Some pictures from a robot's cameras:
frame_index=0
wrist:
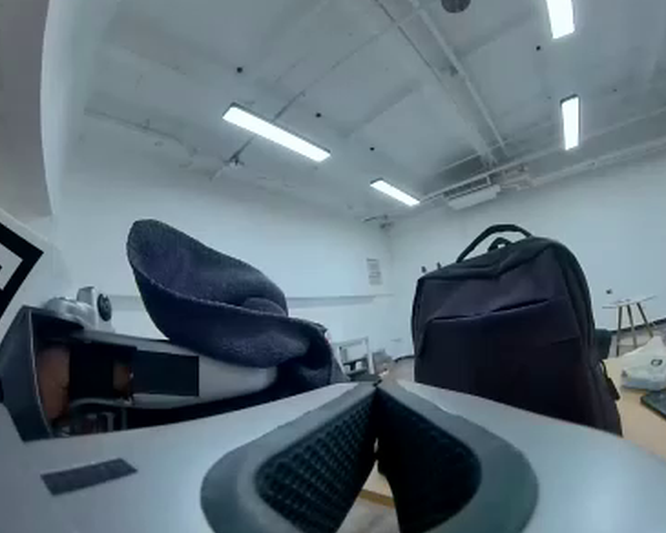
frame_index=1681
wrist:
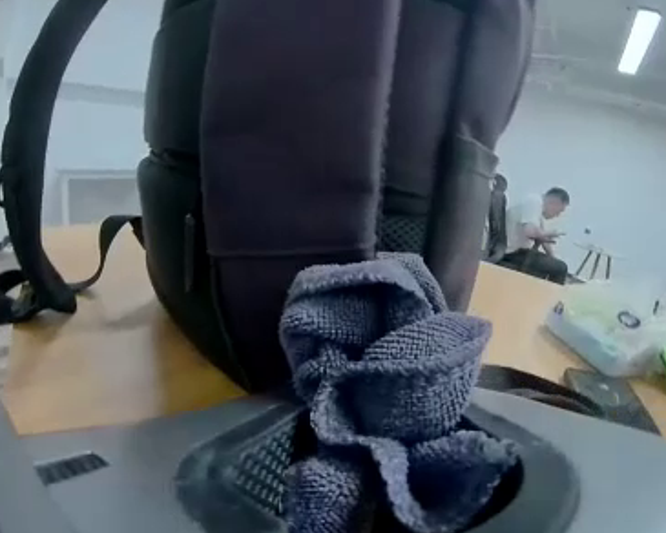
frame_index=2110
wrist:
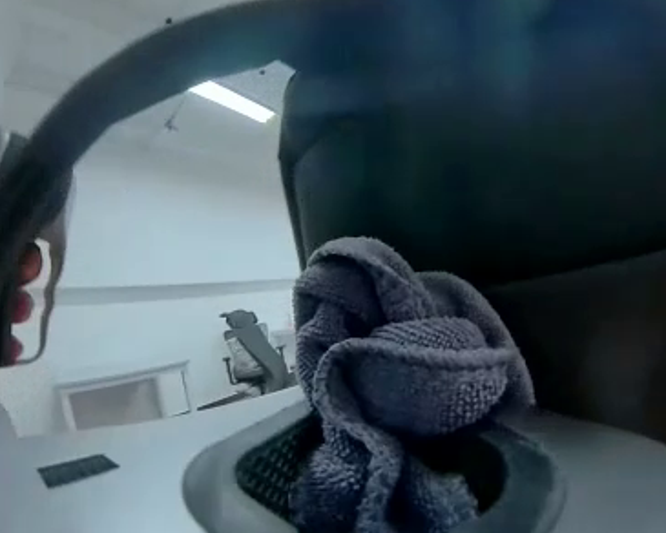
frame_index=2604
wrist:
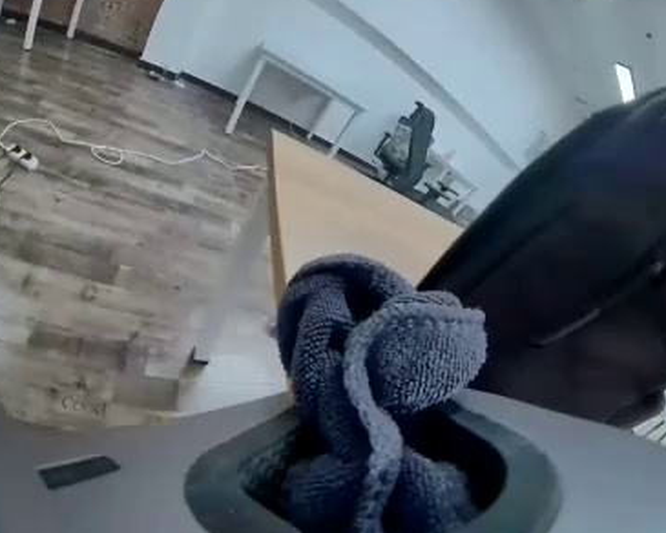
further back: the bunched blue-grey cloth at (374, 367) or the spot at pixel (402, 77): the spot at pixel (402, 77)
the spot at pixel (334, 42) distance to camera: 245 centimeters
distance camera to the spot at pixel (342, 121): 317 centimeters
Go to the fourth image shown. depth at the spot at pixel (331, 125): 320 centimeters
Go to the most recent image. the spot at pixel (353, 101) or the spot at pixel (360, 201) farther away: the spot at pixel (353, 101)
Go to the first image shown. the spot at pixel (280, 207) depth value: 427 centimeters
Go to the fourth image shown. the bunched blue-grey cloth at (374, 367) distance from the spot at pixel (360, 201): 43 centimeters
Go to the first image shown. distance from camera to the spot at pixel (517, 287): 38 centimeters
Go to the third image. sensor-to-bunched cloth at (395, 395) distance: 7 centimeters
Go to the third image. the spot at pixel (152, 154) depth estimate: 293 centimeters
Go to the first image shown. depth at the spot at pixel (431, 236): 527 centimeters
